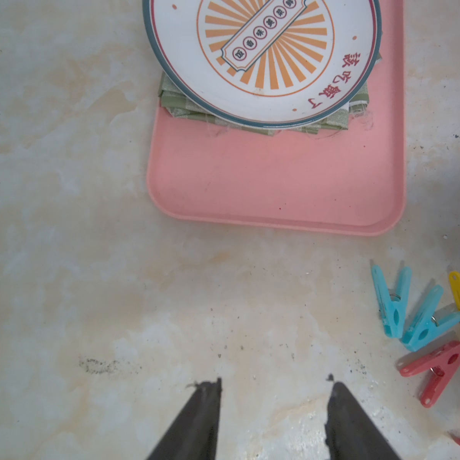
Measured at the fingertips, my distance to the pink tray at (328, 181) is 7.0 inches.
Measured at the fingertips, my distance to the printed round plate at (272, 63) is 9.3 inches.
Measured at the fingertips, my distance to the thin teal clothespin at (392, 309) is 5.9 inches.
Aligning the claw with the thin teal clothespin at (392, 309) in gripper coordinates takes 4.0 inches right and 1.9 inches down.
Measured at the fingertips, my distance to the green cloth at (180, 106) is 8.3 inches.
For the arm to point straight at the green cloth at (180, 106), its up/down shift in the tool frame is 3.4 inches up.
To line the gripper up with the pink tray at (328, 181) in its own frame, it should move 2.3 inches right and 1.2 inches up.
